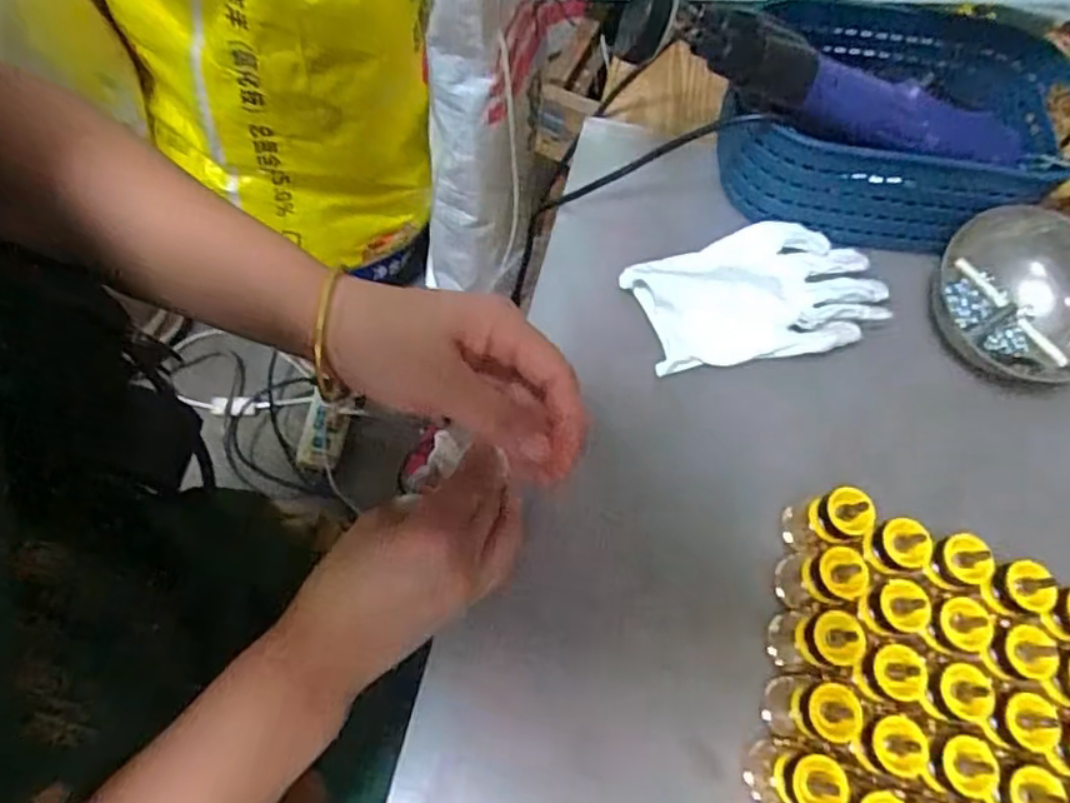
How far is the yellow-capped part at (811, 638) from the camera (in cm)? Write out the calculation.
Edges: (767, 637), (867, 640)
True size ≈ 5.1 cm
Size in pixels = √((867 − 767)² + (640 − 637)²) = 100 px
Focal length ≈ 750 px
Distance from the camera = focal length × true size ÷ size in pixels = 750 × 5.1 ÷ 100 = 38.2 cm
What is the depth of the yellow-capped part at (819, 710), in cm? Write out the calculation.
Edges: (762, 702), (865, 718)
True size ≈ 5.2 cm
Size in pixels = √((865 − 762)² + (718 − 702)²) = 104 px
Distance from the camera = focal length × true size ÷ size in pixels = 750 × 5.2 ÷ 104 = 37.5 cm
